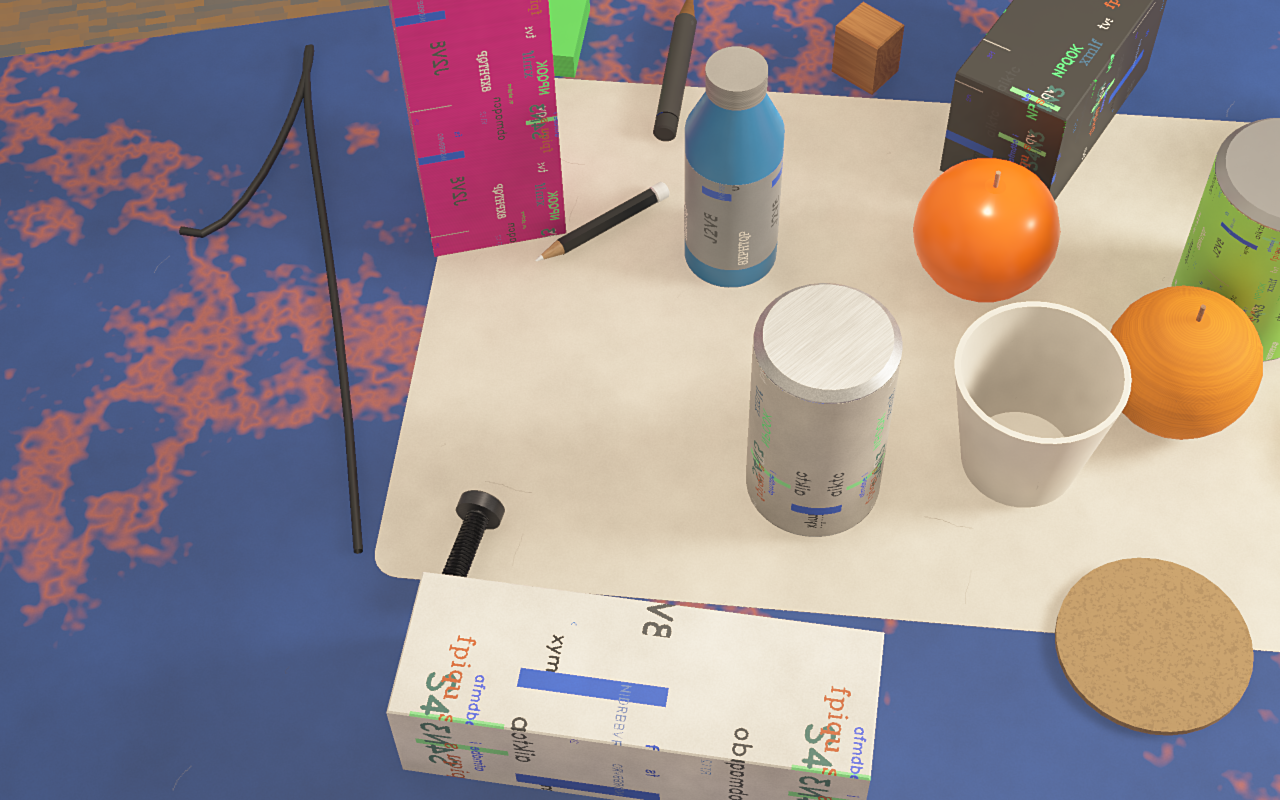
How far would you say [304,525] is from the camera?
3.025ft

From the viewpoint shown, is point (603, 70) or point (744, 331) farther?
point (603, 70)

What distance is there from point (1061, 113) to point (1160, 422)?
171 millimetres

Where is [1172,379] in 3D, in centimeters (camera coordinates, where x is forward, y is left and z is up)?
(89.2, -25.2, 1.0)

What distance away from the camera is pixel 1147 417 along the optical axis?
0.91 m

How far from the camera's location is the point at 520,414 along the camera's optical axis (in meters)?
0.96

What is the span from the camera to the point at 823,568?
0.90 meters

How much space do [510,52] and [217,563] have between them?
284mm

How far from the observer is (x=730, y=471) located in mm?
935

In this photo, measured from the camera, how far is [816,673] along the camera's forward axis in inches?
31.69

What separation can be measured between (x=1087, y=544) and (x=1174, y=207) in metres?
0.23

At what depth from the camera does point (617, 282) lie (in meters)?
1.00

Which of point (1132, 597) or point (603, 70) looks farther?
point (603, 70)

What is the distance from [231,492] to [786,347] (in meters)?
0.30

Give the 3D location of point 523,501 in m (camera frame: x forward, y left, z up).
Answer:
(0.928, 0.057, -0.050)

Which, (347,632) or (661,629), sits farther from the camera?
(347,632)

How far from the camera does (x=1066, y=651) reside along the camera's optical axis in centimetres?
87.1
